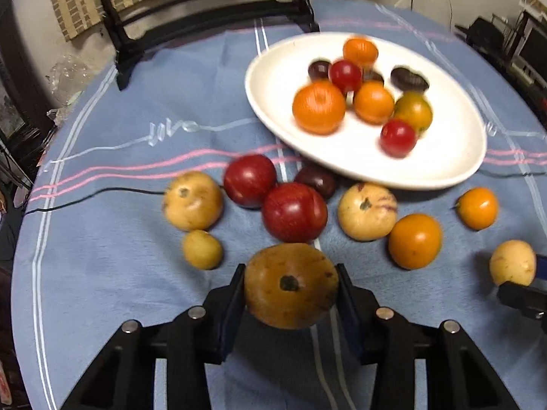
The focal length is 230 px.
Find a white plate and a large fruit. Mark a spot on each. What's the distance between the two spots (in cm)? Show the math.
White plate: pixel (450, 151), depth ≈ 18.3 cm
Large fruit: pixel (290, 282), depth ≈ 9.8 cm
Gap across the image ≈ 18.1 cm
Depth gap = 18.3 − 9.8 = 8.5 cm
Distance = √(gap across the image² + depth gap²) = √(18.1² + 8.5²) = 20.0 cm
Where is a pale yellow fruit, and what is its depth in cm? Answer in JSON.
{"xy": [202, 250], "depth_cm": 14.0}
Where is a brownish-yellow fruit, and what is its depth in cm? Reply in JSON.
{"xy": [192, 204], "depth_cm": 14.6}
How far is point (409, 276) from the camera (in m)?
0.146
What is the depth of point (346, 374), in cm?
11.7
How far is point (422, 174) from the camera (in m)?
0.170
